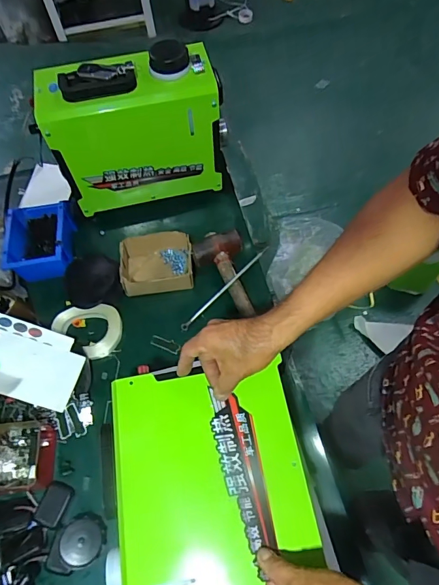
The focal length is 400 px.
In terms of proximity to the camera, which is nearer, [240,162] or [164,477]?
[164,477]

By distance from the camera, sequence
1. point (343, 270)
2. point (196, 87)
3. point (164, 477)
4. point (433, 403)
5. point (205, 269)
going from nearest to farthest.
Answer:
point (433, 403) → point (343, 270) → point (164, 477) → point (196, 87) → point (205, 269)

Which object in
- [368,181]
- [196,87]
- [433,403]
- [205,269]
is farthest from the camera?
[368,181]

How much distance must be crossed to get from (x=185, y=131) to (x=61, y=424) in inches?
21.73

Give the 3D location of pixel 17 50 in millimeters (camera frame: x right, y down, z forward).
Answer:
(-1036, -1244, 2057)

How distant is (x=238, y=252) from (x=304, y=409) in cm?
32.0

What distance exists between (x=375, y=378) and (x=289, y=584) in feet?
1.198

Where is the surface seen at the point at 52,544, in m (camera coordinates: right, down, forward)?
(-0.242, 0.367, 0.581)

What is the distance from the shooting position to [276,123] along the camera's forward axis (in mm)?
2082

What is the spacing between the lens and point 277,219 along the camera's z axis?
177.0cm

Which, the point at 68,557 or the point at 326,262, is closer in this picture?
the point at 326,262

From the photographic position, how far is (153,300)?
2.545 ft

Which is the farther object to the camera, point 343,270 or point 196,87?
point 196,87

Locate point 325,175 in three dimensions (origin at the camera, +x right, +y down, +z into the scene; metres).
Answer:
(0.510, -0.564, 1.936)

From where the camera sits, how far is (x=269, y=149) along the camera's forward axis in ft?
6.662

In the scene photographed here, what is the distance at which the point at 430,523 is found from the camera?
35.9cm

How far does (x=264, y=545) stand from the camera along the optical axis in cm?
45.9

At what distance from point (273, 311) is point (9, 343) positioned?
0.473 metres

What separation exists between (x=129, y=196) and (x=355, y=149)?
1.592 m

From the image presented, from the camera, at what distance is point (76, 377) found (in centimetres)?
69.4

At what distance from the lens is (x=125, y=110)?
655 millimetres

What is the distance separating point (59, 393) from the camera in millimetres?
682

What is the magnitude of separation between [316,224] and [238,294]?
31.42 inches
